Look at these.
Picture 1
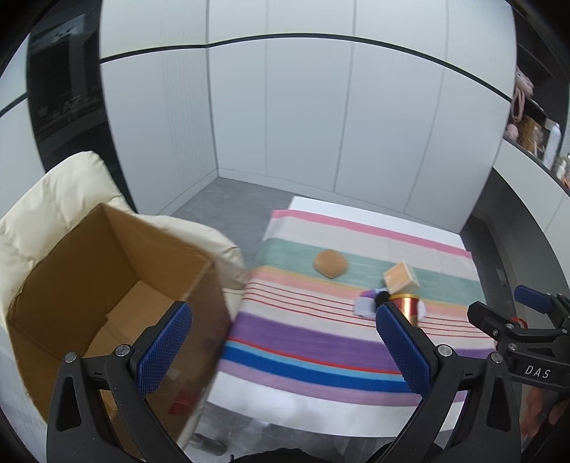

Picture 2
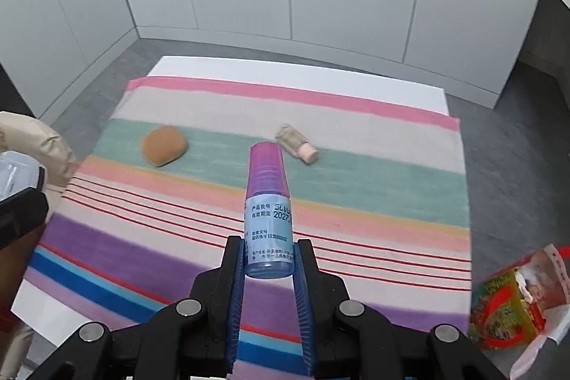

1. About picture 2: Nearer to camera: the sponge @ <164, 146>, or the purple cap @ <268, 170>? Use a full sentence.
Measured from the camera, the closer of the sponge @ <164, 146> and the purple cap @ <268, 170> is the purple cap.
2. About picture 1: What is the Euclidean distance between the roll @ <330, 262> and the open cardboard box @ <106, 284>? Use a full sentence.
Measured point to point, the roll @ <330, 262> and the open cardboard box @ <106, 284> are 466 mm apart.
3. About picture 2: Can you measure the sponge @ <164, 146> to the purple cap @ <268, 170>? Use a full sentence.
The direct distance between the sponge @ <164, 146> and the purple cap @ <268, 170> works out to 336 mm.
